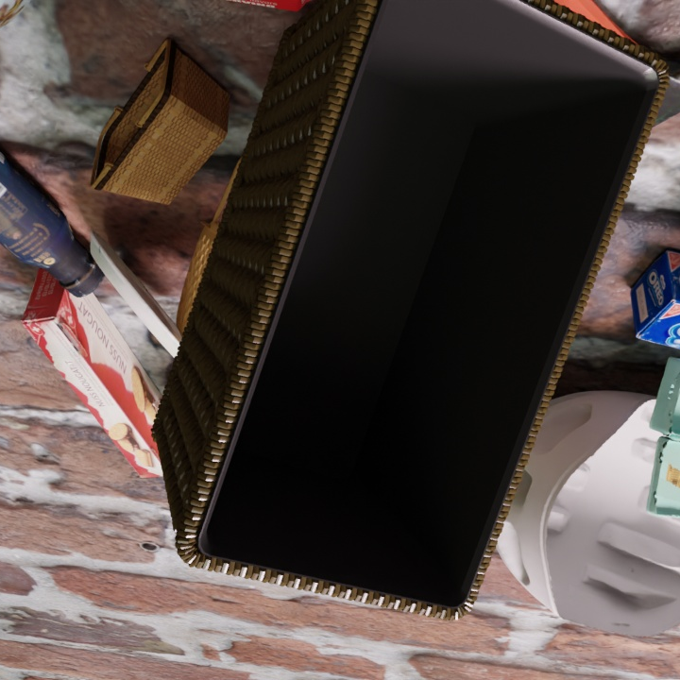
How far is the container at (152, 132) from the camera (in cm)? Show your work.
Opposite edges: (190, 57), (96, 190)
True size ≈ 12.0 cm
Apparent size = √((190 − 96)² + (190 − 57)²) = 163 px
Focal length ≈ 870 px
Depth = focal length × true size ÷ apparent size = 870 × 12.0 ÷ 163 = 64.0 cm
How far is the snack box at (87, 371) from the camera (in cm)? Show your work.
Opposite edges: (30, 295), (162, 475)
True size ≈ 22.7 cm
Apparent size = √((162 − 30)² + (475 − 295)²) = 223 px
Depth = focal length × true size ÷ apparent size = 870 × 22.7 ÷ 223 = 88.6 cm
